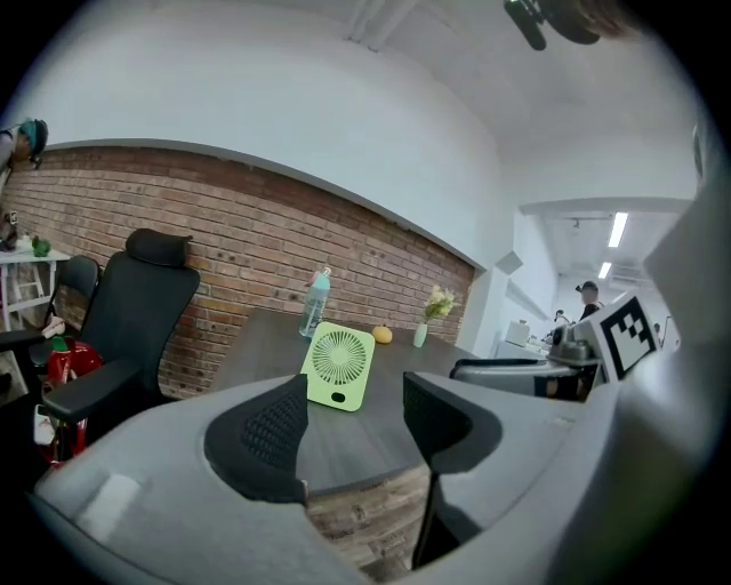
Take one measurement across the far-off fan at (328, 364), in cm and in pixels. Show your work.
Physical size ≈ 13.2 cm
Edge pixels: (305, 359), (368, 374)
Apparent size = √((368 − 305)² + (374 − 359)²) = 65 px
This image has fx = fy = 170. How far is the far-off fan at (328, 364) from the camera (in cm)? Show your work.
Depth = focal length × physical size ÷ apparent size = 170 × 13.2 ÷ 65 = 34.5 cm
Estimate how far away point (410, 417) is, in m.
0.086
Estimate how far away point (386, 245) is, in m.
1.059
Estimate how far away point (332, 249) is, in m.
0.917
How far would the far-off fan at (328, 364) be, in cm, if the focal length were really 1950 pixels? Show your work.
Depth = focal length × physical size ÷ apparent size = 1950 × 13.2 ÷ 65 = 396.0 cm
